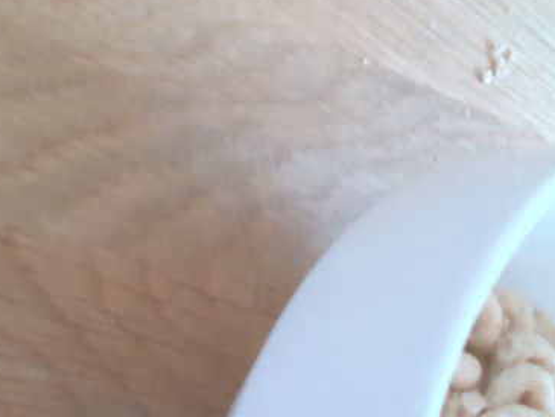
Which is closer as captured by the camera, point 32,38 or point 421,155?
point 32,38

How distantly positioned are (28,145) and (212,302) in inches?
1.63

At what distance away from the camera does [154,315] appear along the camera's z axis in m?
0.146

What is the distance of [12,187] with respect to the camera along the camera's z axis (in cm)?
13.1

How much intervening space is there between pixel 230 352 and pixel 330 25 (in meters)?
0.067

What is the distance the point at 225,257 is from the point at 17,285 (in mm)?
39

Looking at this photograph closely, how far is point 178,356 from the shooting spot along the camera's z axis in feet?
0.488

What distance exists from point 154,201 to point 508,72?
10.7cm

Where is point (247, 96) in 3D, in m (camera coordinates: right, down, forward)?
(-0.005, -0.020, 0.164)

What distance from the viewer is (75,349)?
5.36 inches

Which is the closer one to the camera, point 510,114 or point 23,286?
point 23,286

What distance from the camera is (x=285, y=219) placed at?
6.58 inches

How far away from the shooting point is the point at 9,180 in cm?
13.1

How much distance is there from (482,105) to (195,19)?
0.267 feet

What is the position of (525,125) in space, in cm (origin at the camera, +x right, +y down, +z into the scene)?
(5.8, -2.0, 22.2)

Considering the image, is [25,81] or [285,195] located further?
[285,195]

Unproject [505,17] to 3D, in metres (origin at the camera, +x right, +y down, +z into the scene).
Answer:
(0.053, -0.045, 0.221)

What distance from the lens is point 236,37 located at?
0.536ft

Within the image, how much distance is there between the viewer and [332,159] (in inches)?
6.97

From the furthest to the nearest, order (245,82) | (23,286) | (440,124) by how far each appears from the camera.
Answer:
(440,124), (245,82), (23,286)

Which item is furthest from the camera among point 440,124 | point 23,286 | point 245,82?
point 440,124

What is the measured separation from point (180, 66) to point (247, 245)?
3.3 centimetres

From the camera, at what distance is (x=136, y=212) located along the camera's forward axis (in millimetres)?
146
